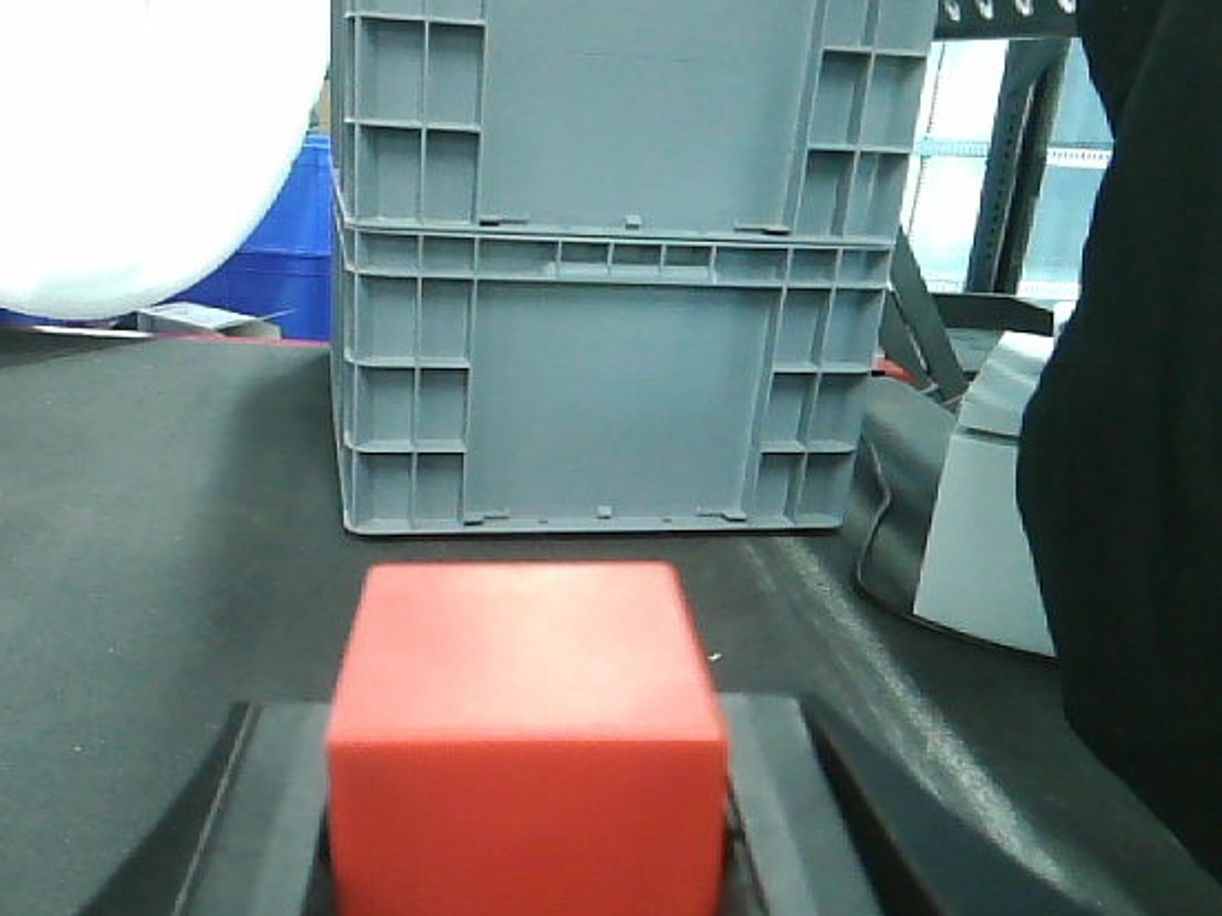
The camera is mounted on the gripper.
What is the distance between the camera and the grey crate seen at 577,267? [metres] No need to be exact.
The camera is 0.80 metres from the grey crate seen at 577,267.
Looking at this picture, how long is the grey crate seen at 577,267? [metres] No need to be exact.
Probably 0.41 metres.
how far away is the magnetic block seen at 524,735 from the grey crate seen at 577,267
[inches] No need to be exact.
I'd say 29 inches.
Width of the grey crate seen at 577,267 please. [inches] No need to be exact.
I'd estimate 9 inches.
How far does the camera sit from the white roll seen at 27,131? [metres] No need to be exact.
Around 1.14 metres.
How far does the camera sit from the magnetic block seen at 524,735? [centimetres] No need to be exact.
It's roughly 8 centimetres from the lens.
